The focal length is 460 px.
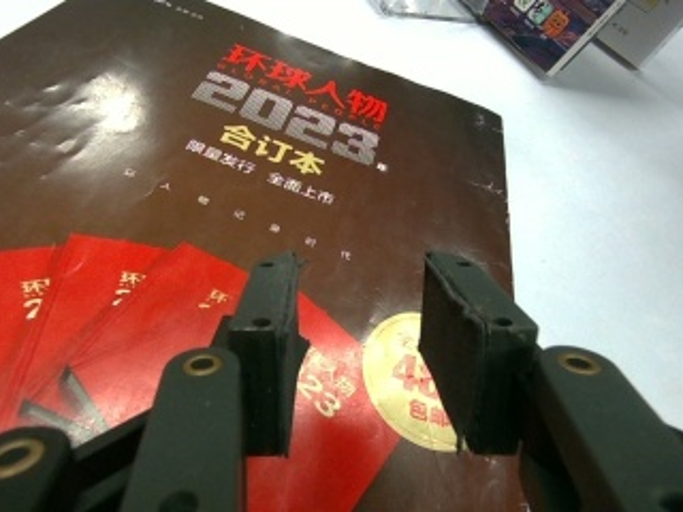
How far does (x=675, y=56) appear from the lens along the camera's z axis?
0.416 meters

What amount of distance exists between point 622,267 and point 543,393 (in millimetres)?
170

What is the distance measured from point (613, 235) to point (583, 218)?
1.6cm

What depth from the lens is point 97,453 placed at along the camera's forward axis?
60 millimetres

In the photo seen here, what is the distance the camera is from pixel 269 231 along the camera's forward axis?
0.506 ft

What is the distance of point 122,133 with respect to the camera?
0.522 ft

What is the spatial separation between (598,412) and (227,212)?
12.3cm

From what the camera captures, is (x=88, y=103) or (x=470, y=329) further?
(x=88, y=103)

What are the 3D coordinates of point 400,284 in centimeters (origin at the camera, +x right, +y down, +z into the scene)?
(2.0, 1.0, 15.9)

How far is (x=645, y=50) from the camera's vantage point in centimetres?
34.8

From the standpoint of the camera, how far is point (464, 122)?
0.768ft

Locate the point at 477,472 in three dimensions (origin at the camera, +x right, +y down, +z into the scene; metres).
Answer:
(0.037, 0.059, 0.127)

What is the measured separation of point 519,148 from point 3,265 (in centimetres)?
22.6

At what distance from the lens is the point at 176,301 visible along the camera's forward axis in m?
0.129

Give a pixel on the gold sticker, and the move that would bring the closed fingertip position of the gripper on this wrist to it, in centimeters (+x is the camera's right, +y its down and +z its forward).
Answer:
(406, 378), offset (1.4, 2.9, 2.4)

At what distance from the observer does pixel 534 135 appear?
0.253 meters

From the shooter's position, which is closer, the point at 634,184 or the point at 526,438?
the point at 526,438
